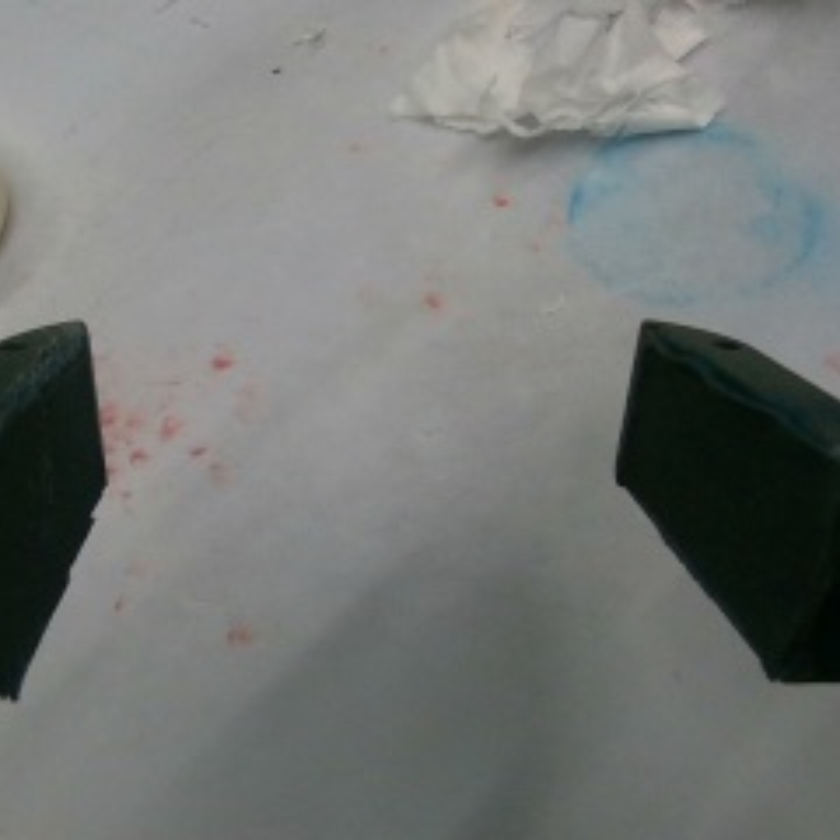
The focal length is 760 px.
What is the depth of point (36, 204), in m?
0.207
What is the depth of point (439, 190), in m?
0.170
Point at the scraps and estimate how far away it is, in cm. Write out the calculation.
Location: (561, 71)
Endpoints: (418, 70), (687, 70)
Apparent size = 687 - 418 = 269 px
Physical size ~ 6.2 cm
Depth = focal length * physical size / apparent size = 760 * 6.2 / 269 = 17.5 cm
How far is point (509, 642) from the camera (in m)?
0.118
